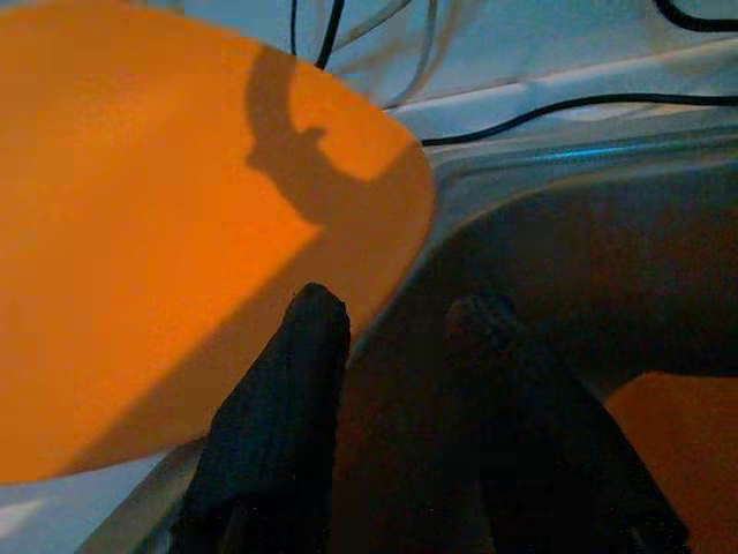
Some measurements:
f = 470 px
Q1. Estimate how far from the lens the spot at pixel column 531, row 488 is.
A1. 6.6 cm.

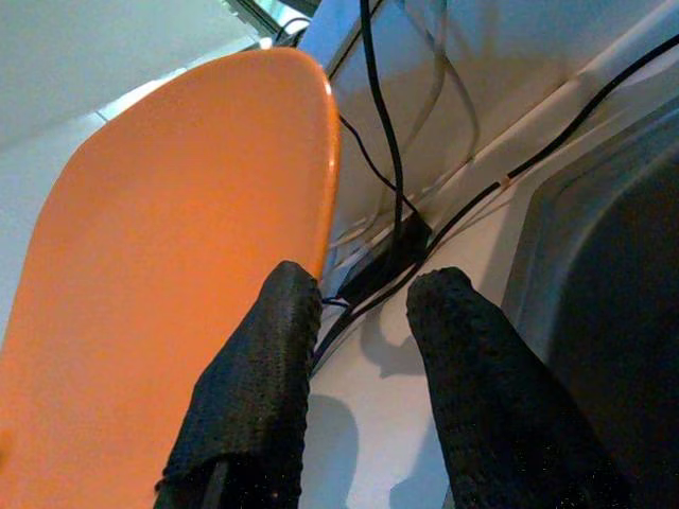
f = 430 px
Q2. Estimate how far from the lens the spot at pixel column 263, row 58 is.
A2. 16.3 cm.

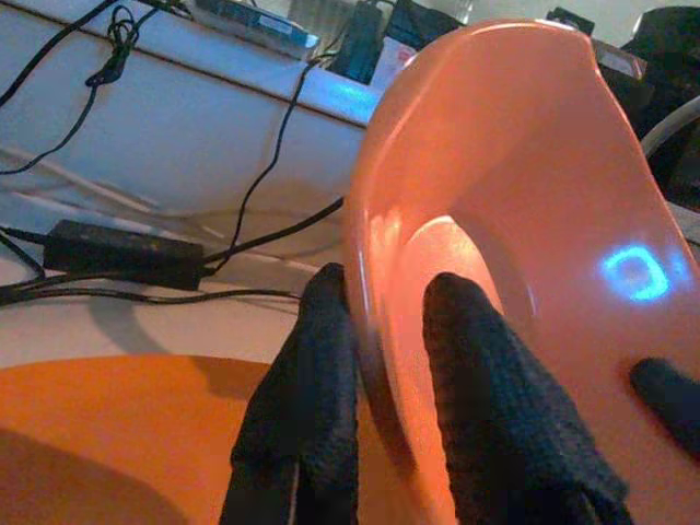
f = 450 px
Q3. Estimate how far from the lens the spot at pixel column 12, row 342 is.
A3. 28.0 cm.

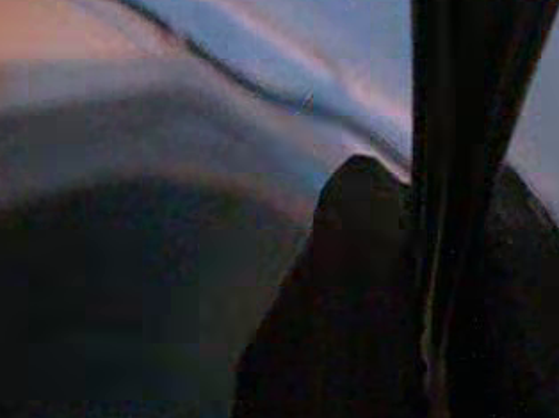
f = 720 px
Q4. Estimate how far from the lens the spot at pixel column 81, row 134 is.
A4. 27.0 cm.

